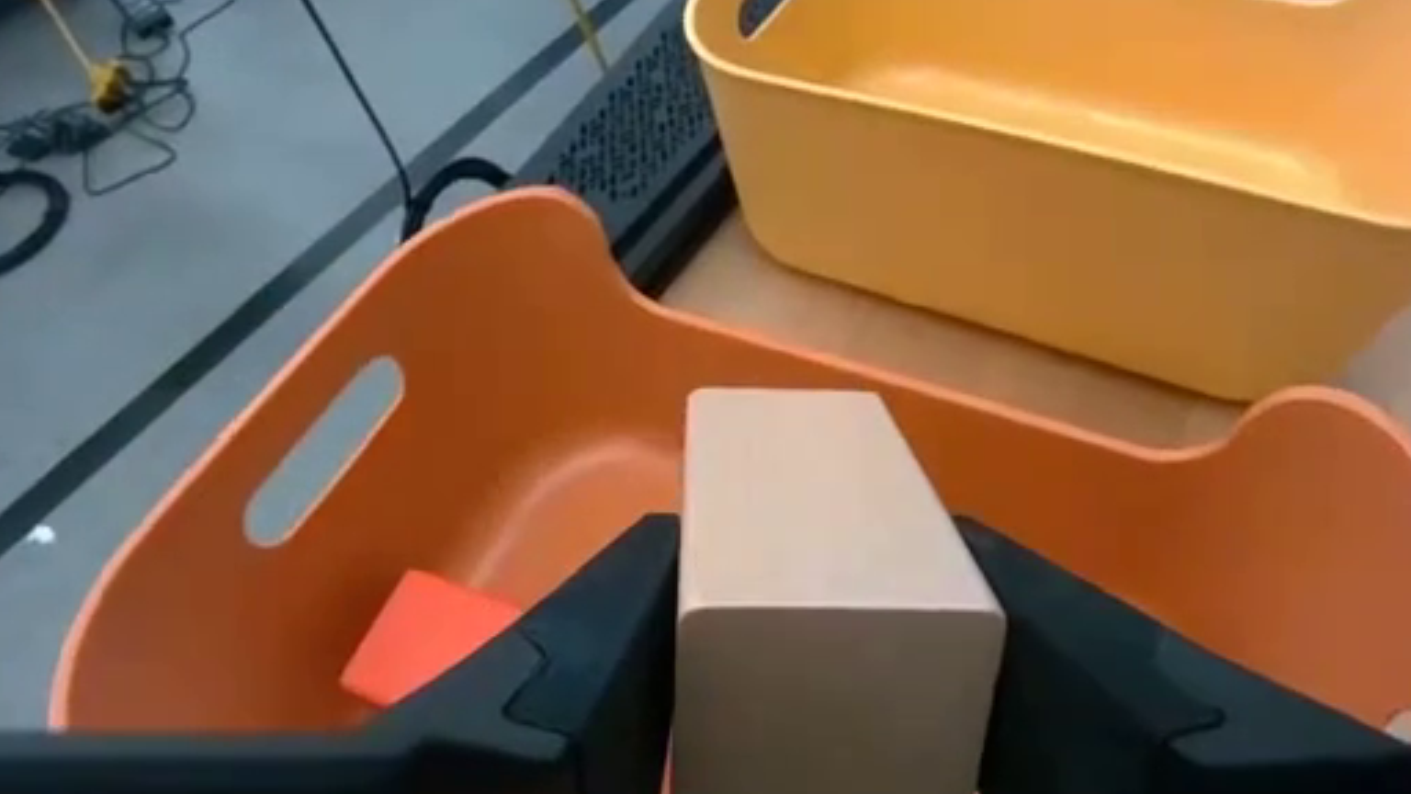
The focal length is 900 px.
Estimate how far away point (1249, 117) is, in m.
0.300
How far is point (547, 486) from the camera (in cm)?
24.1
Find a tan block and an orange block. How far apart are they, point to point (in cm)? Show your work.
Tan block: pixel (839, 613), depth ≈ 7.9 cm
Orange block: pixel (439, 621), depth ≈ 19.0 cm
Offset in the image plane ≈ 7.6 cm
Depth offset = 19.0 − 7.9 = 11.1 cm
Straight-line distance = √(offset in the image plane² + depth offset²) = √(7.6² + 11.1²) = 13.5 cm
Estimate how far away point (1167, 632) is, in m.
0.074
